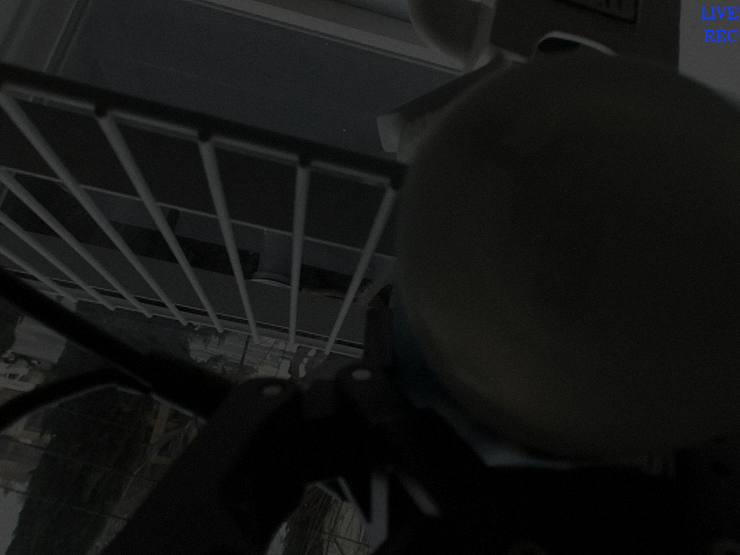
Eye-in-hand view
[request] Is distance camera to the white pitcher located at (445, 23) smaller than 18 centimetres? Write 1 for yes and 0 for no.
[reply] 0
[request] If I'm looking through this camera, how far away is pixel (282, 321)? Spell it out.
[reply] thirty-five centimetres
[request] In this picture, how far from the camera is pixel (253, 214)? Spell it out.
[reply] nineteen centimetres
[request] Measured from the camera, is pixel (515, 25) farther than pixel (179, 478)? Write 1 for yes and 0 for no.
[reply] 1
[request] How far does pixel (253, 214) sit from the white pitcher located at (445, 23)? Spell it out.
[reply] twenty-two centimetres
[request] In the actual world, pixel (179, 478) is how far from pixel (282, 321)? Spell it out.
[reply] twenty-six centimetres
